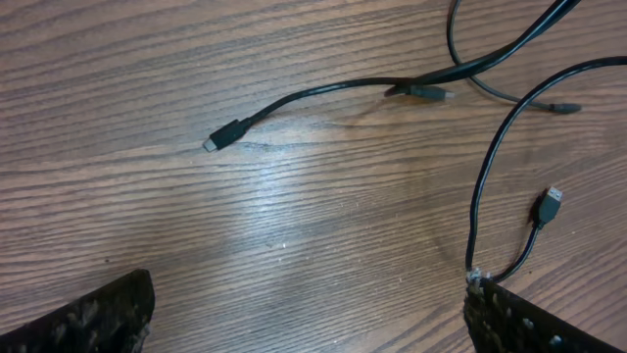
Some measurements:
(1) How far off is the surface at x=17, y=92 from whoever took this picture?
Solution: 0.195 m, roughly.
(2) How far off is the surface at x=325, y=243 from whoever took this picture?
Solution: 0.238 m, roughly.
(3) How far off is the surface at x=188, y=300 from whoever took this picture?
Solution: 0.208 m, roughly.
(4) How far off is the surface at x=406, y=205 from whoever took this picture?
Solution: 0.260 m, roughly.
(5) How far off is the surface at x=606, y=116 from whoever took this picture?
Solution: 0.341 m, roughly.
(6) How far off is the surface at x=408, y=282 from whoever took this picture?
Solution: 0.253 m, roughly.
